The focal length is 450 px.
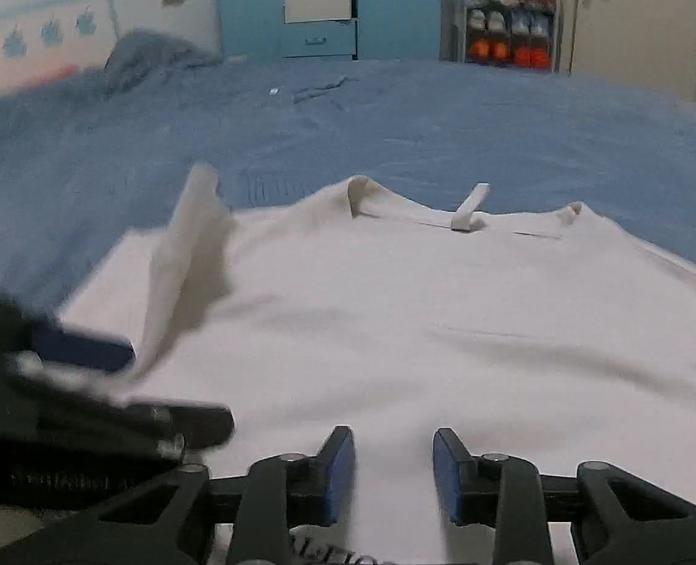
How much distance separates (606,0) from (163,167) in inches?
98.37

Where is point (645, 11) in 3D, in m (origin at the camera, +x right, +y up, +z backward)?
(1.543, 1.544, -1.815)

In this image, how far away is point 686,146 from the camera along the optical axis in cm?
53.1

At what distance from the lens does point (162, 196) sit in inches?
17.59

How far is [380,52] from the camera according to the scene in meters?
1.945

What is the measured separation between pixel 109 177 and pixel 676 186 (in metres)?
0.662

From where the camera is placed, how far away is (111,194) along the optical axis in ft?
1.561

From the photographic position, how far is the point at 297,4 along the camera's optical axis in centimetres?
188.8

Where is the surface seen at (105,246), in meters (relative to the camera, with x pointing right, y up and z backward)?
(-0.210, 0.035, -0.364)

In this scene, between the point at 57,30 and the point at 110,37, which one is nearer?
the point at 57,30

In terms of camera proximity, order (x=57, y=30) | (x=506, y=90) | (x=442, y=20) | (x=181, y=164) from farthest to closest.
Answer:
(x=442, y=20)
(x=57, y=30)
(x=506, y=90)
(x=181, y=164)

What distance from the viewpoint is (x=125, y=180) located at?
0.506m

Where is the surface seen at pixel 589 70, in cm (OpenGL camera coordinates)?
(127.5, 120.3, -211.3)

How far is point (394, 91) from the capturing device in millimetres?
807

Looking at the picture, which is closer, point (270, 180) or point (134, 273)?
point (134, 273)

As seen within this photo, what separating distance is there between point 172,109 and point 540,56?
1.959m

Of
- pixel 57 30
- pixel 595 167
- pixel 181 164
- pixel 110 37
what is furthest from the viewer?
pixel 110 37

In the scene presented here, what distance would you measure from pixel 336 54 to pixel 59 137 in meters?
1.518

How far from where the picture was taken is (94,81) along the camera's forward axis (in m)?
1.036

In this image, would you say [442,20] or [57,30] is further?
[442,20]

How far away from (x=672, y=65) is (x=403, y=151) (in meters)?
2.471

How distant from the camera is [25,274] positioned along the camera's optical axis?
34.1 centimetres

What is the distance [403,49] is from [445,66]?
978 millimetres
